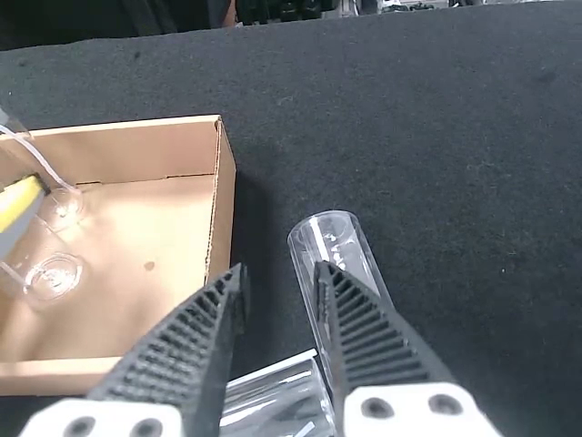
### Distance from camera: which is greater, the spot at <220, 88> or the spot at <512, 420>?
spot at <220, 88>

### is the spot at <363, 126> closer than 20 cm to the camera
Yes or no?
No.

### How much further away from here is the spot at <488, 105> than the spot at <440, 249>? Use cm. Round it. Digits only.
6

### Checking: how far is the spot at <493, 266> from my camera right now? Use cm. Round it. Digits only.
23

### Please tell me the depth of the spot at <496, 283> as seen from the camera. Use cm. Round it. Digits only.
23

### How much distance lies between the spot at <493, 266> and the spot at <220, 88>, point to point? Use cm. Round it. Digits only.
25

